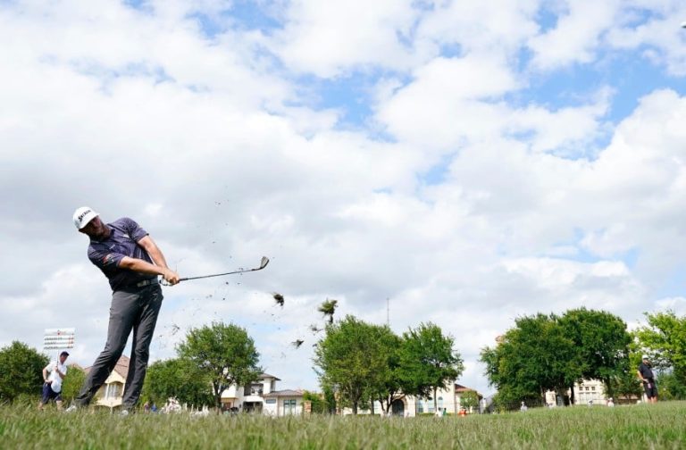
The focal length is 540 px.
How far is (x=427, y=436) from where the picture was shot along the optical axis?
14.6 ft

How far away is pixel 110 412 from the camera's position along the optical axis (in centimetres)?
563

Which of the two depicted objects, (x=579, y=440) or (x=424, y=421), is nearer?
(x=579, y=440)

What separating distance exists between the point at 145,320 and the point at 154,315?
16cm

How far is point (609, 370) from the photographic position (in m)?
65.5

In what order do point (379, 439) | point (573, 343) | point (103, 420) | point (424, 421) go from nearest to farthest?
point (379, 439) → point (103, 420) → point (424, 421) → point (573, 343)

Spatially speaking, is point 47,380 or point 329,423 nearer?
point 329,423

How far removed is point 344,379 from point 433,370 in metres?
10.8

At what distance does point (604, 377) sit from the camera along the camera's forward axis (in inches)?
2598

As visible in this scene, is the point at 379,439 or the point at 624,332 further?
the point at 624,332

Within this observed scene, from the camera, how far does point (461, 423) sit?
7371mm

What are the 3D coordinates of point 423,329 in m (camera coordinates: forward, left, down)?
(67.00, -9.96, 12.83)

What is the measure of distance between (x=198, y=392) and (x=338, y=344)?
72.9 ft

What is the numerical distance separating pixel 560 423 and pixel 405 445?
11.8ft

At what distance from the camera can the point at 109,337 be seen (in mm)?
7051

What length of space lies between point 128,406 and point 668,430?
594 cm

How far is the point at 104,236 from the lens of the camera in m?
7.23

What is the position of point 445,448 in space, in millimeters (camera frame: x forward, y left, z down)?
(3422, -644, 1409)

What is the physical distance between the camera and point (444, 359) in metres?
65.2

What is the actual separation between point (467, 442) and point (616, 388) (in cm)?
7837

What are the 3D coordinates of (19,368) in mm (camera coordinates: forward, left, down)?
(58031, 34571, 15307)

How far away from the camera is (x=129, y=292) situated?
7145mm

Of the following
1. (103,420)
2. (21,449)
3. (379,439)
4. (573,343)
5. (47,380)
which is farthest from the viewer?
(573,343)
